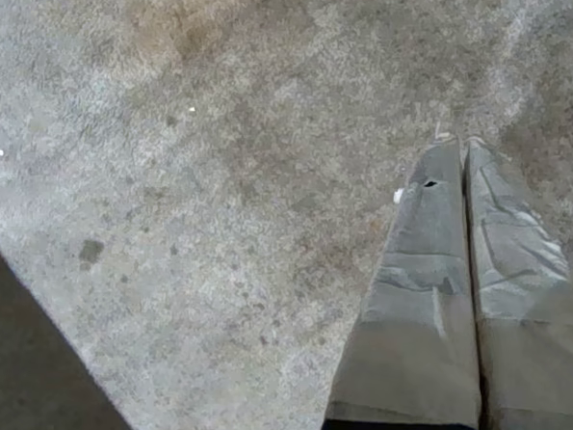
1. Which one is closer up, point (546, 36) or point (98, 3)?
Point (546, 36)
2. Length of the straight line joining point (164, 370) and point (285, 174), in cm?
22 cm
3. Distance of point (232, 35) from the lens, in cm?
53 cm
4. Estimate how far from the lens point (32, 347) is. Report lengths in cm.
63 cm
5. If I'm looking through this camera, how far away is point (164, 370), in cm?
60 cm
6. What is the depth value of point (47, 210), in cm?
60 cm
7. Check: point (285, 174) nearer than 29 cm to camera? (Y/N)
N
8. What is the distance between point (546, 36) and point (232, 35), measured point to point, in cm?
26 cm
